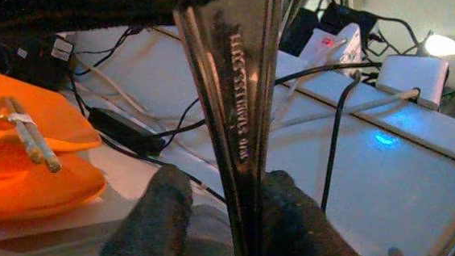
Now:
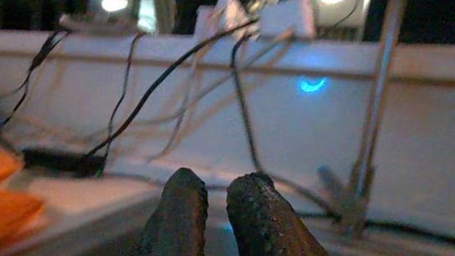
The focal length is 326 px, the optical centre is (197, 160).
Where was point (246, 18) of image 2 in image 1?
[361, 57]
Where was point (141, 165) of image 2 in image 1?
[195, 164]
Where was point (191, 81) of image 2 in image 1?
[284, 103]
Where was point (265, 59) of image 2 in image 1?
[374, 110]
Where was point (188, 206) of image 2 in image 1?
on the gripper
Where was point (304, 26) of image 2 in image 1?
[431, 92]
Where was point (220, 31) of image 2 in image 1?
[331, 64]
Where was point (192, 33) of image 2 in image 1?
[298, 54]
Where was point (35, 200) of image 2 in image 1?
[98, 176]
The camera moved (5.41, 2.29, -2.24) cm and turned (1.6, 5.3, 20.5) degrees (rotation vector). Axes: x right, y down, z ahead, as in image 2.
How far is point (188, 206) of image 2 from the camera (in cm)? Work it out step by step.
In image 1: it moves with the camera, so can't triangulate
Depth by eye ≈ 7.9 cm
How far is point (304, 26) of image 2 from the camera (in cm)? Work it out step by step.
In image 1: (431, 92)
Lens distortion: small
With the camera's turn undone = (431, 92) rotated by (-1.6, -5.3, -20.5) degrees = (353, 37)
Disparity in x = 353 - 304 = 49 px
Pixels from centre = 353 - 197 = 156 px
Depth = (focal length * move right - pixels from centre * move ahead) / disparity = (326 * 5.41 - 156 * (-2.24)) / 49 = (1763.66 - (-349.44)) / 49 = 2113.1 / 49 = 43.1 cm
